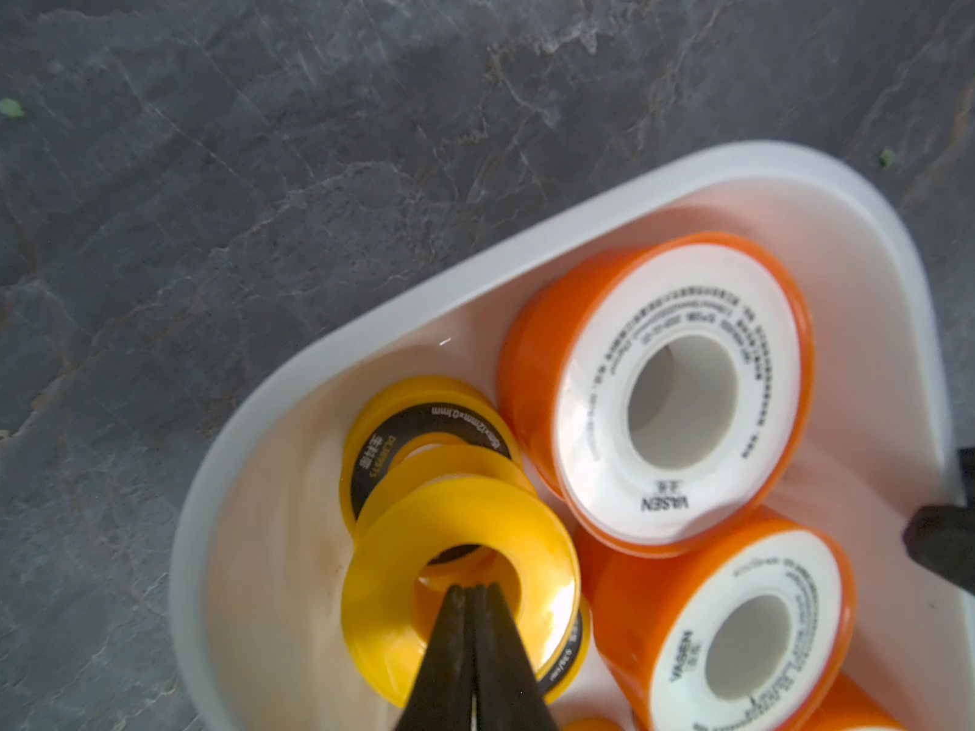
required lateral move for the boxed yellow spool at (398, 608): Left
